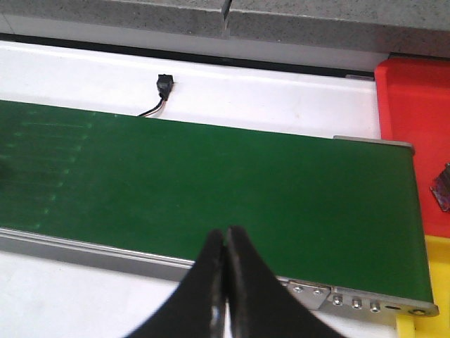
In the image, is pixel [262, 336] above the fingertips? no
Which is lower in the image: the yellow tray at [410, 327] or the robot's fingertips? the yellow tray at [410, 327]
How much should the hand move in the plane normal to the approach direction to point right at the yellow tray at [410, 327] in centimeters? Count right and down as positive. +15.2, +16.1
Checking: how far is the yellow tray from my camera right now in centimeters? 29.1
